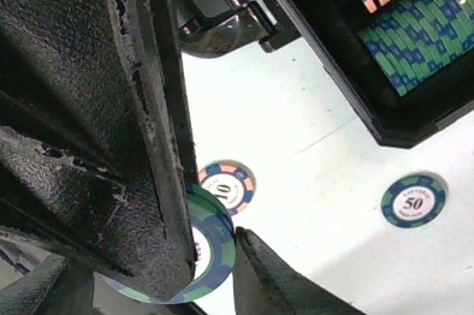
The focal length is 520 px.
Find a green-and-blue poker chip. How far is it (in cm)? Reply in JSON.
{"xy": [415, 195], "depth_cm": 33.4}
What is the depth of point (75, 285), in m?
0.097
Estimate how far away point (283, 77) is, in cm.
29.8
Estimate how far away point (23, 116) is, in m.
0.092
